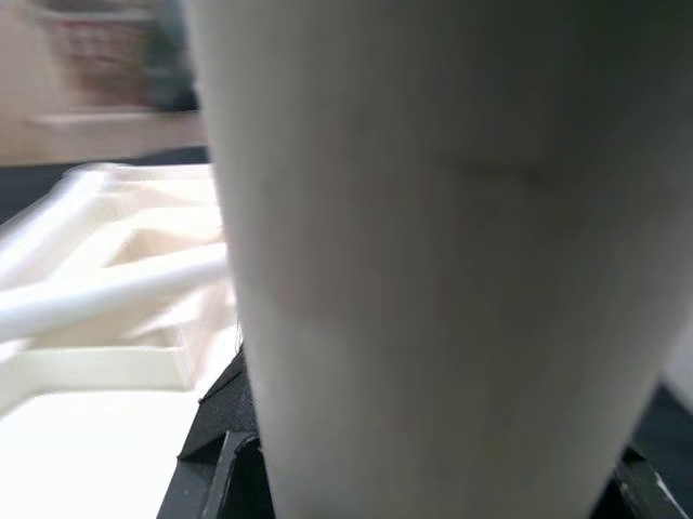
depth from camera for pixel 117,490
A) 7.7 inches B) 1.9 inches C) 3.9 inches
A)

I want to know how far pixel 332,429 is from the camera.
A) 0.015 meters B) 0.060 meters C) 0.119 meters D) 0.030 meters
B)

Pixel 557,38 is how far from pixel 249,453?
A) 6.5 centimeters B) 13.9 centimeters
A)

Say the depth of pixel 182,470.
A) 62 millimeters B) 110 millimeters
A)

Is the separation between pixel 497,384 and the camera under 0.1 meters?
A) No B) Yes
B)

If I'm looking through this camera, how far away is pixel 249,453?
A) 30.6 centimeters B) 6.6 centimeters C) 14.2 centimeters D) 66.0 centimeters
B)

